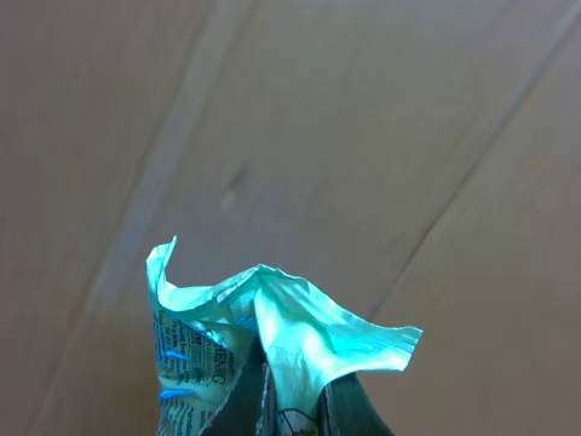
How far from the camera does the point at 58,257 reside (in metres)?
0.21

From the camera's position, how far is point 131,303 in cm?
22.3

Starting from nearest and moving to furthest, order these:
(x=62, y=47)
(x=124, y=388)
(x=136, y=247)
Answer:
1. (x=62, y=47)
2. (x=136, y=247)
3. (x=124, y=388)

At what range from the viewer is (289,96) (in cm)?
18.4

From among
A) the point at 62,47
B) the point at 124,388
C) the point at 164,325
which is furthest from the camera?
the point at 124,388

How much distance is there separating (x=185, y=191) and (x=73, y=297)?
9.3 cm

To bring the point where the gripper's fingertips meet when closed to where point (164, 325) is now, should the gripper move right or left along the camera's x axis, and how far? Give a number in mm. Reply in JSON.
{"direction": "left", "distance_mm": 34}

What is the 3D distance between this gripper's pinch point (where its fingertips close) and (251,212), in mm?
117

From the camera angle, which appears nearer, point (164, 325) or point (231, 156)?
point (164, 325)

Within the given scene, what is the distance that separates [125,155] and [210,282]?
0.261 ft

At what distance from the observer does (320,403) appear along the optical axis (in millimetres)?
73

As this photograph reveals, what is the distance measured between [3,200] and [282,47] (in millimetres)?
165

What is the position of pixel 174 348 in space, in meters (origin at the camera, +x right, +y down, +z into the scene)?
(-0.031, 0.035, 0.105)

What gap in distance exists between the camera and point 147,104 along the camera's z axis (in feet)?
0.62

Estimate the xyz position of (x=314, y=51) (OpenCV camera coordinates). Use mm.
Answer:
(11, -76, 177)

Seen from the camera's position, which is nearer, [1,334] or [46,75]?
[46,75]

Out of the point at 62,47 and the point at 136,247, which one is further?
the point at 136,247

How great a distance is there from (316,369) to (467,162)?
0.15 m

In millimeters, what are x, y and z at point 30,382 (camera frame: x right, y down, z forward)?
(-157, 99, 238)

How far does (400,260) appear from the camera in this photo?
0.687ft

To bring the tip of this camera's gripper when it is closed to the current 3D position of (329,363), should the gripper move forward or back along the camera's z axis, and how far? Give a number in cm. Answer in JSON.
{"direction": "back", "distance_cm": 1.7}

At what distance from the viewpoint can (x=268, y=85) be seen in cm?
18.3

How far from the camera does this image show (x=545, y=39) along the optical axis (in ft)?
0.56

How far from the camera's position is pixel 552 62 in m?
0.17

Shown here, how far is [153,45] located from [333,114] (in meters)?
0.09

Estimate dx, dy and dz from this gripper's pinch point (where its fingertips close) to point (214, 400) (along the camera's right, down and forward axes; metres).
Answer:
(-0.020, 0.012, 0.006)

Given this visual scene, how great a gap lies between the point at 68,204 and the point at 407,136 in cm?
17.6
